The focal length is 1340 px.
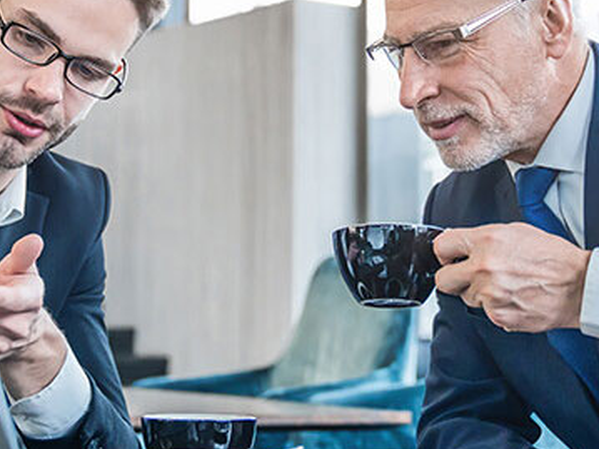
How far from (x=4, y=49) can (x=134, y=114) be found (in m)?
5.02

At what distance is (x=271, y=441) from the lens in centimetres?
368

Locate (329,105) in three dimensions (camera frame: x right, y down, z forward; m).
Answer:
(0.13, -0.52, 5.88)

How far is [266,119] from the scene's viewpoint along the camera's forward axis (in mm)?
5928

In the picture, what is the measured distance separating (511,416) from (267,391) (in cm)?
276

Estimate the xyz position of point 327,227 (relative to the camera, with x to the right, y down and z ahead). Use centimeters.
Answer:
(12, 1, 587)

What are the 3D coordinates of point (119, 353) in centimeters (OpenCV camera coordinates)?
(-88, 63, 651)

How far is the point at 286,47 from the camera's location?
584cm

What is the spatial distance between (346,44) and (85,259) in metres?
4.23

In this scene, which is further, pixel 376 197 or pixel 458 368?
pixel 376 197

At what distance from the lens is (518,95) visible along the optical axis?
5.57ft

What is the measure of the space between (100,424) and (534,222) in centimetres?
59

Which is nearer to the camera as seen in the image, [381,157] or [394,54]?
[394,54]

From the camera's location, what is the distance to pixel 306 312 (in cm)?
489

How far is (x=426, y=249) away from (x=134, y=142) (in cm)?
546

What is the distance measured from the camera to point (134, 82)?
676 cm

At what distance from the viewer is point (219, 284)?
6.10 metres

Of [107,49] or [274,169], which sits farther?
[274,169]

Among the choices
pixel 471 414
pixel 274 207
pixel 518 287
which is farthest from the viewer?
pixel 274 207

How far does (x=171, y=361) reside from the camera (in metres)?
6.41

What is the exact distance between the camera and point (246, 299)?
234 inches

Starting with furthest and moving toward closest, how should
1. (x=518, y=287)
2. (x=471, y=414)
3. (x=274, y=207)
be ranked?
(x=274, y=207) → (x=471, y=414) → (x=518, y=287)

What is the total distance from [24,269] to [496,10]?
2.60ft
